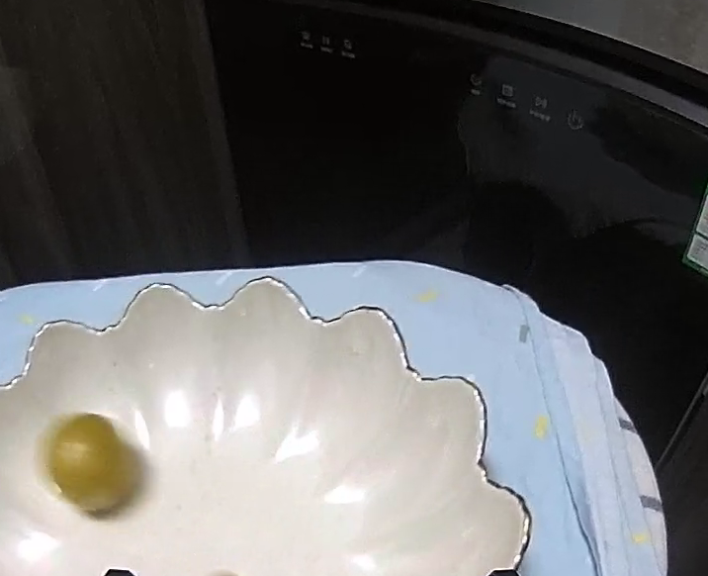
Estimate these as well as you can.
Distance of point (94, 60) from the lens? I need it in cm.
It's 60.5 centimetres away.
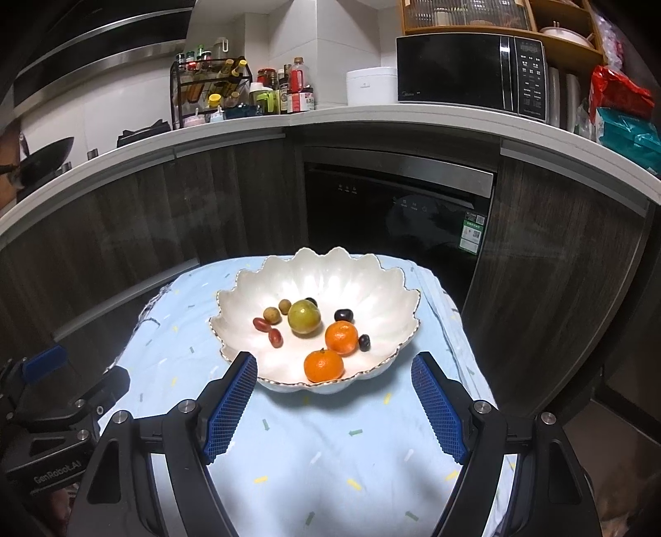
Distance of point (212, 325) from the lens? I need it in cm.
It's 29.2 centimetres away.
